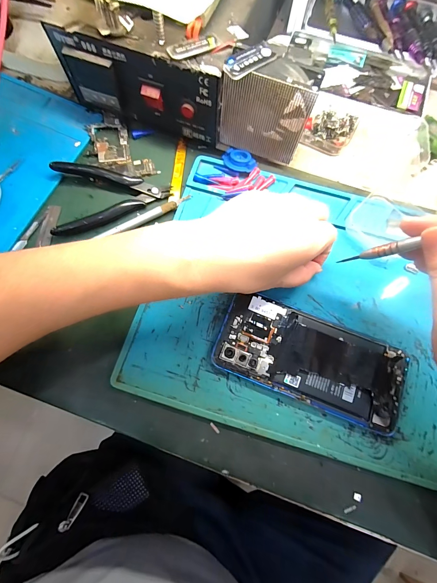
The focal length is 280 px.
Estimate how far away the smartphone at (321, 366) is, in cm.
24.3
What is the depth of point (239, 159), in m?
0.29
